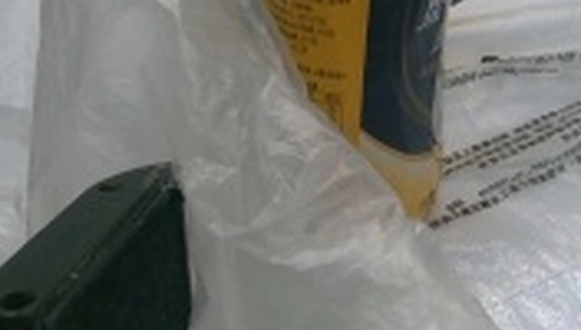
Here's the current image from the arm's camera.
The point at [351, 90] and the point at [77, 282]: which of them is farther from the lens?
point at [351, 90]

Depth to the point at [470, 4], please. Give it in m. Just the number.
0.273

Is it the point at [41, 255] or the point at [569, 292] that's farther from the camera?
point at [569, 292]

